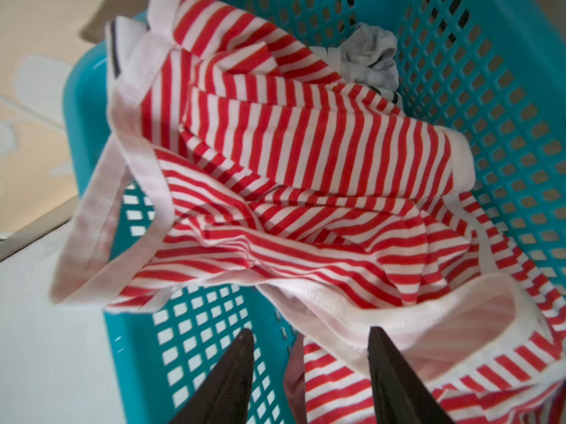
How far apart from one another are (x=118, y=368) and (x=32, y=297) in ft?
0.822

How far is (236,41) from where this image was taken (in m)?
0.124

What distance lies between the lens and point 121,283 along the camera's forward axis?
0.122m

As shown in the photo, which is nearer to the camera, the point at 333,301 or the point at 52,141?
the point at 333,301

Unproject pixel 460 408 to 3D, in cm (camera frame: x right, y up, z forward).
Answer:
(9.4, -9.8, 11.7)

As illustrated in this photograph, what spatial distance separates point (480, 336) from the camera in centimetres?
10.2

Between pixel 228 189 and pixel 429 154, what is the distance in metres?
0.112

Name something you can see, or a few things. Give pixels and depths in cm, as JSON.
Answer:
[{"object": "teal basket", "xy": [551, 184], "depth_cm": 10.9}]

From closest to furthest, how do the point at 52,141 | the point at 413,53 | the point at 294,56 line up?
the point at 294,56 < the point at 413,53 < the point at 52,141

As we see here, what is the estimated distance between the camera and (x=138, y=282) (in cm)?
12.5

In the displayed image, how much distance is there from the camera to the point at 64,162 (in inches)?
11.03

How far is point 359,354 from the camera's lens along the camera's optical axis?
0.414 ft

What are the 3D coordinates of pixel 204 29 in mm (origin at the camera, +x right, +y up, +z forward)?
(-38, 84, 121)

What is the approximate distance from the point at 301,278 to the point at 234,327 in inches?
3.35

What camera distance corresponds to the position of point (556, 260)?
121mm

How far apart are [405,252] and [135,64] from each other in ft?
0.541

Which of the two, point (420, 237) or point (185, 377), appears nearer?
point (420, 237)

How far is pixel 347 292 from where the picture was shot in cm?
13.1
